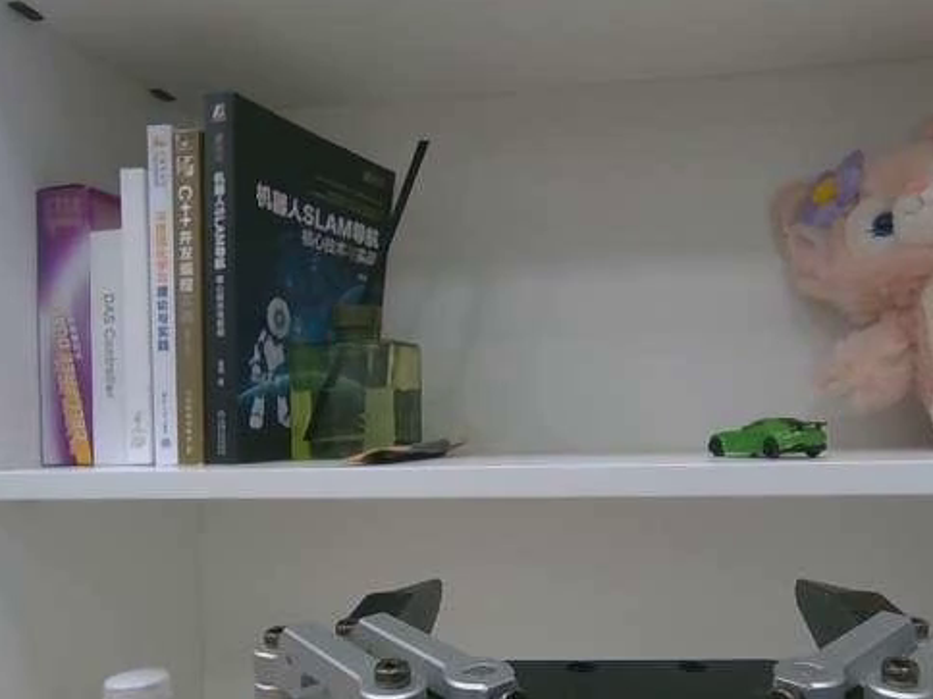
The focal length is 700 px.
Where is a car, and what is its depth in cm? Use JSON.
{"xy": [770, 438], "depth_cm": 44.5}
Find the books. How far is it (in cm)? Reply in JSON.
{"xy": [213, 285], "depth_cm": 51.1}
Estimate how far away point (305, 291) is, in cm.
58.0
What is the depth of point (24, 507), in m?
0.525
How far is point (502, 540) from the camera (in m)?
0.677
